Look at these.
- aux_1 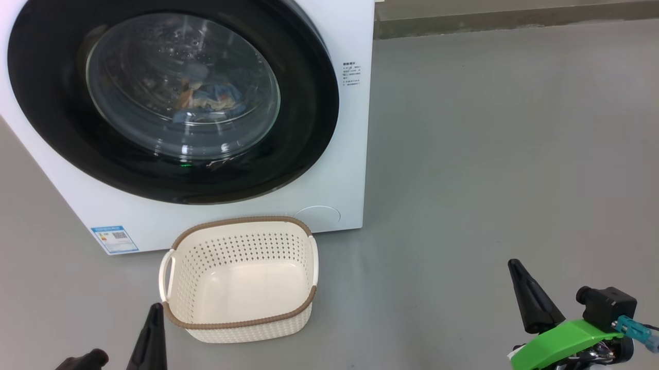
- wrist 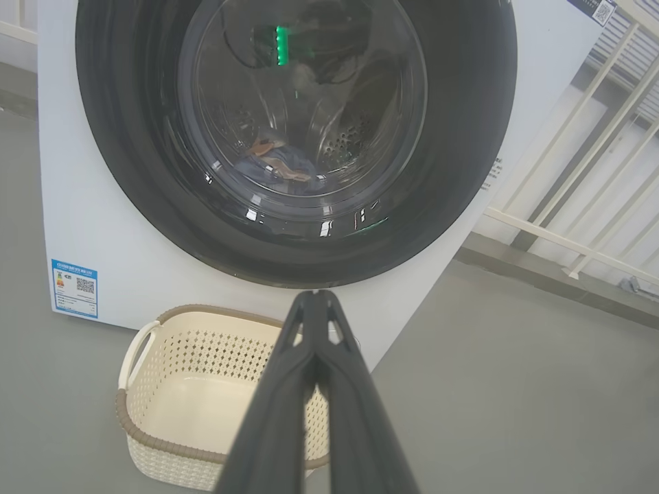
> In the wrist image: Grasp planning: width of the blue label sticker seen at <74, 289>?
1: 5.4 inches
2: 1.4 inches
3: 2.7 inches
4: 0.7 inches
3
